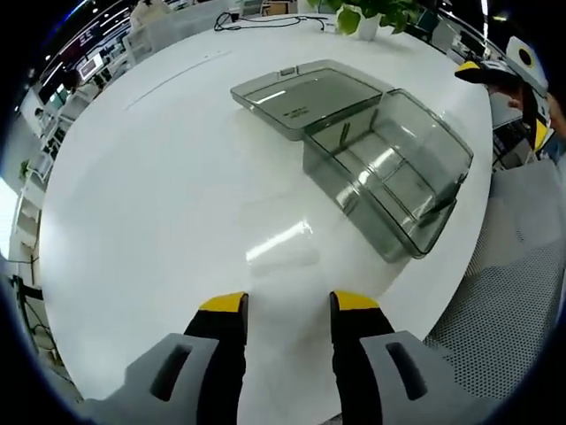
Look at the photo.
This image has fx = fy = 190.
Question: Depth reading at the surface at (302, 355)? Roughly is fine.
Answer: about 10 centimetres

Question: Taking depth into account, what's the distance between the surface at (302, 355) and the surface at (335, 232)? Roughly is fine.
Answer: about 10 centimetres

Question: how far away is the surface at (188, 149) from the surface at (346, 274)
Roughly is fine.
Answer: about 19 centimetres

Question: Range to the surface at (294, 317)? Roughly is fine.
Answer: about 11 centimetres

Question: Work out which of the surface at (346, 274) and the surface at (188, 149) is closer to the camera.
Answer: the surface at (346, 274)

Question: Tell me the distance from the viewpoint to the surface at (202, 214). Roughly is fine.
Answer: about 14 centimetres

